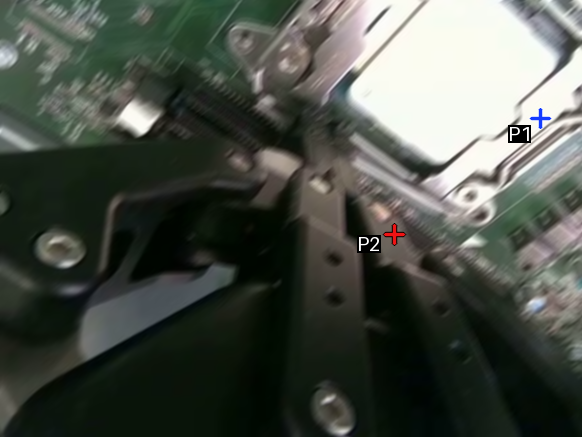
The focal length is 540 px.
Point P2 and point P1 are 6.2 centimeters apart.
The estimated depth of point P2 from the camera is 12.1 centimeters.
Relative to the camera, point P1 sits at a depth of 14.8 centimeters.
